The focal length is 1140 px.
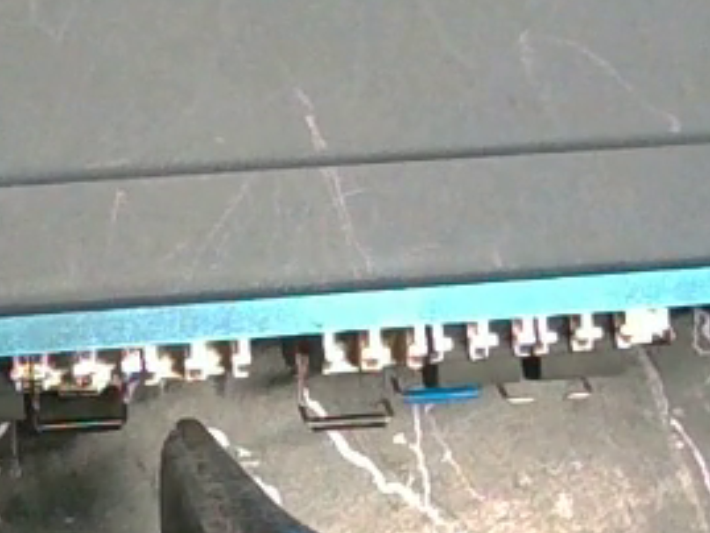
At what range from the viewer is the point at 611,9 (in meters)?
0.15

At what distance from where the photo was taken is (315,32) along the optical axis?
14.1 centimetres

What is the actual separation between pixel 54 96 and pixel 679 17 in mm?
79

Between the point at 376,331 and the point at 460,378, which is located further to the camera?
the point at 460,378

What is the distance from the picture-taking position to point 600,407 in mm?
200

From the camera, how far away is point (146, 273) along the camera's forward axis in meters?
0.13

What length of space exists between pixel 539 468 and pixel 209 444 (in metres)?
0.08

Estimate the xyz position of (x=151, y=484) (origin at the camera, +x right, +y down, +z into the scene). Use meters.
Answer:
(-0.032, 0.034, 0.176)

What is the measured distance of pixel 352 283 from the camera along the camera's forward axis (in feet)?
0.45

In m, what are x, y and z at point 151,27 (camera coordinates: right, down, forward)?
(-0.024, -0.029, 0.136)

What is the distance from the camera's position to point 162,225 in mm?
133

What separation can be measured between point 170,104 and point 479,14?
4.0cm

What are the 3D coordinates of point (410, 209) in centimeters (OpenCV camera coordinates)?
(0.6, -0.7, 14.2)

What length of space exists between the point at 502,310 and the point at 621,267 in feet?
0.05

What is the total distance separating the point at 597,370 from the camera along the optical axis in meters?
0.20

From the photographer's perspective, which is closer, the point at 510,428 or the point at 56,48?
the point at 56,48

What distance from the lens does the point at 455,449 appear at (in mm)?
192

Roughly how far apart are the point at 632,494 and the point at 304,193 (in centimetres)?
9.2

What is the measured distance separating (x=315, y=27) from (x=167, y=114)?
0.02 metres

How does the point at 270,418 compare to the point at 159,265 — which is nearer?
the point at 159,265

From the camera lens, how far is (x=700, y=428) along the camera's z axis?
8.04 inches
